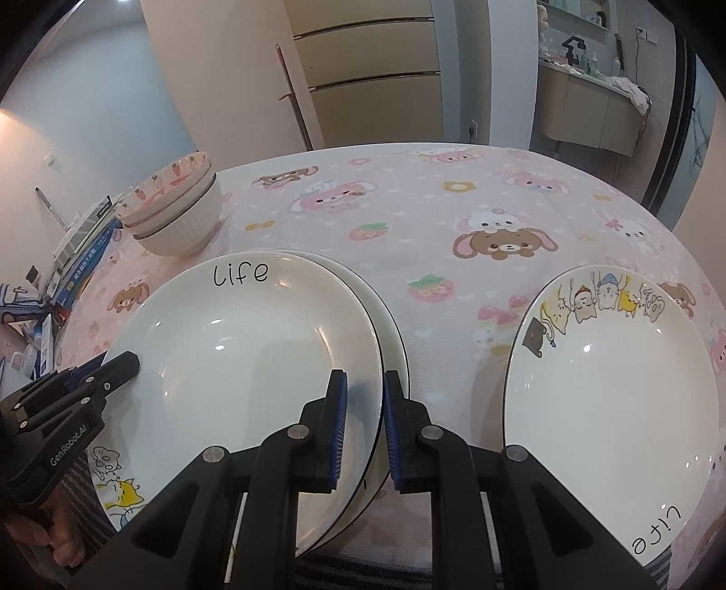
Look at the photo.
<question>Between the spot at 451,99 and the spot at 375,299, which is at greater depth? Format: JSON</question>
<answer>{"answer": "spot at 451,99"}</answer>
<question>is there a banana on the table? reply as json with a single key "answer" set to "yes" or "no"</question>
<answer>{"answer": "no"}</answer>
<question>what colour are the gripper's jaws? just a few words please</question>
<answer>black</answer>
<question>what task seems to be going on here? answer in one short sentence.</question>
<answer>a gripper is picking up or stacking plates on a table.</answer>
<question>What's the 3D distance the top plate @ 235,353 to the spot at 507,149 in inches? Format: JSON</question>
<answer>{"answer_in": 15.7}</answer>
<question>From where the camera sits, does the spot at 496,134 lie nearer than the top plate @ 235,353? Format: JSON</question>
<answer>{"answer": false}</answer>
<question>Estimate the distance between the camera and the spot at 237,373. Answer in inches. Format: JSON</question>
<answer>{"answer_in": 6.6}</answer>
